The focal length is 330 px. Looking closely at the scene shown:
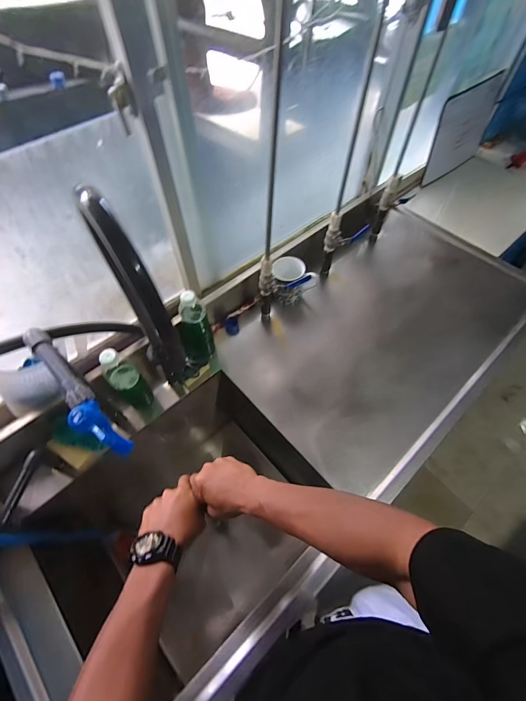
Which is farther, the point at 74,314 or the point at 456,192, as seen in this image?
the point at 456,192

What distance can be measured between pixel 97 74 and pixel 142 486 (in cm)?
98.4

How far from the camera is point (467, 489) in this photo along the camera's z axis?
146.7cm

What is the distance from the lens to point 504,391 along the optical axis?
5.613 ft

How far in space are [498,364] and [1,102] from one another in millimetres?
2025

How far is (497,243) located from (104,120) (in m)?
1.602

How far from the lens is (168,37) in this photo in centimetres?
52.3

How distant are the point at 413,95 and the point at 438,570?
3.577 feet

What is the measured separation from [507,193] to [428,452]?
1.281 metres

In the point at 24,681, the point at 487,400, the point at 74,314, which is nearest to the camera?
the point at 24,681

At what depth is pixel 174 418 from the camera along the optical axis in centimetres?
107.9

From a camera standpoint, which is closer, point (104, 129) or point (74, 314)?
point (104, 129)

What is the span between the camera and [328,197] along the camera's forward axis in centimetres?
101.9

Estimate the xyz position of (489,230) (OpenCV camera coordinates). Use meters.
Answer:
(1.012, -0.535, 1.480)

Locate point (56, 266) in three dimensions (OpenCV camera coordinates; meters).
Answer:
(-0.404, -0.165, 0.648)

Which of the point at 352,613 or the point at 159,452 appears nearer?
the point at 352,613

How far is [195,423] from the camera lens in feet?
3.613

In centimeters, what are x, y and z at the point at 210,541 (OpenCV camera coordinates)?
(-14.6, 53.6, 93.0)

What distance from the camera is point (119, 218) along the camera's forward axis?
0.669 metres

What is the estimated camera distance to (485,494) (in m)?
1.435

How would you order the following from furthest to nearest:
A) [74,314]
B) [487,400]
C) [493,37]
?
[487,400]
[493,37]
[74,314]

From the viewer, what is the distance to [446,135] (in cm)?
118.8

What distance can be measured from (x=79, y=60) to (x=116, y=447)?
57.1 cm
